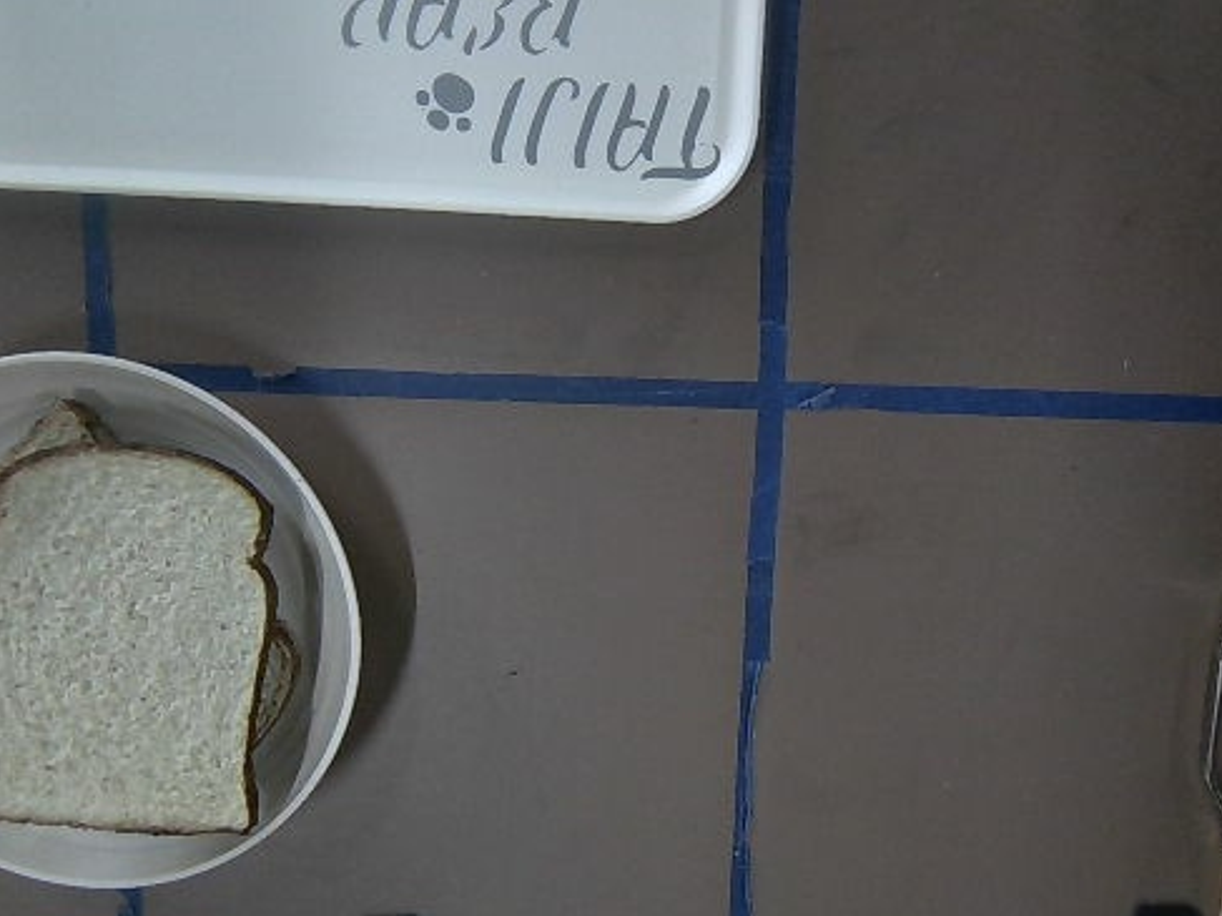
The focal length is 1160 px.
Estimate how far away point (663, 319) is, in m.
0.420
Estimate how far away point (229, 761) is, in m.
0.413
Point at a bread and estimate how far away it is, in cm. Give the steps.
Location: (116, 593)
Opposite edges: (87, 823), (122, 449)
Size in pixels = sqrt((122 - 87)^2 + (823 - 449)^2) = 376 px
True size ≈ 13.2 cm
Depth = focal length * true size / size in pixels = 1160 * 13.2 / 376 = 40.7 cm
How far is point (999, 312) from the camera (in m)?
0.419
